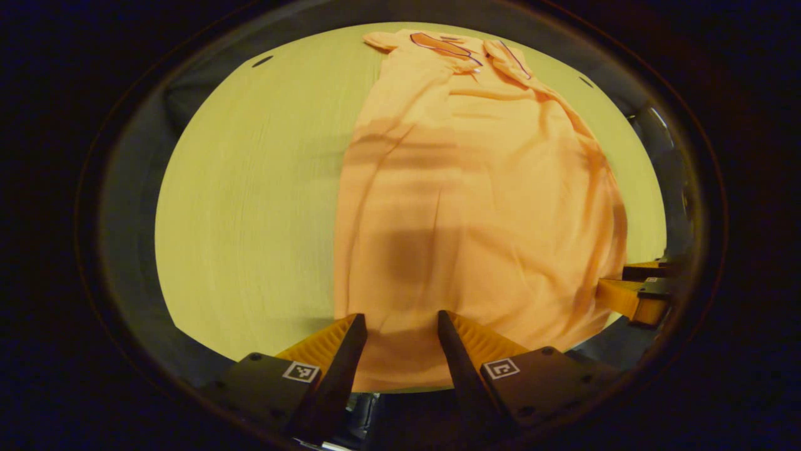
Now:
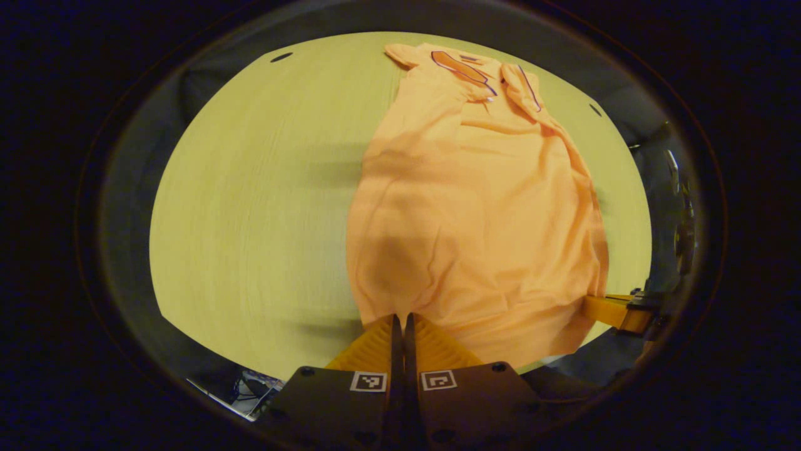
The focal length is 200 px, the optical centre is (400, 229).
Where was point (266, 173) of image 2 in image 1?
[257, 171]
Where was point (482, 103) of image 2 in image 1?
[470, 74]
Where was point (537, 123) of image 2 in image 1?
[529, 89]
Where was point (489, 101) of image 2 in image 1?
[476, 72]
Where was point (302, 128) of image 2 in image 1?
[288, 123]
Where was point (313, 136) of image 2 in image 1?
[299, 129]
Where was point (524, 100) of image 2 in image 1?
[512, 69]
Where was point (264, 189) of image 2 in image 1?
[255, 187]
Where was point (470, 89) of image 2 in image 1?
[455, 62]
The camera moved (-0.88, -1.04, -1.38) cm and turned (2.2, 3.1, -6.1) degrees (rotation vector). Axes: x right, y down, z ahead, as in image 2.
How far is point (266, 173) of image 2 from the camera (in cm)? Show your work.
In image 1: (257, 171)
Lens distortion: too large to triangulate
Depth ≈ 17.0 cm
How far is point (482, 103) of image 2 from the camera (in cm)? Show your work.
In image 1: (470, 74)
Lens distortion: too large to triangulate
Depth ≈ 19.9 cm
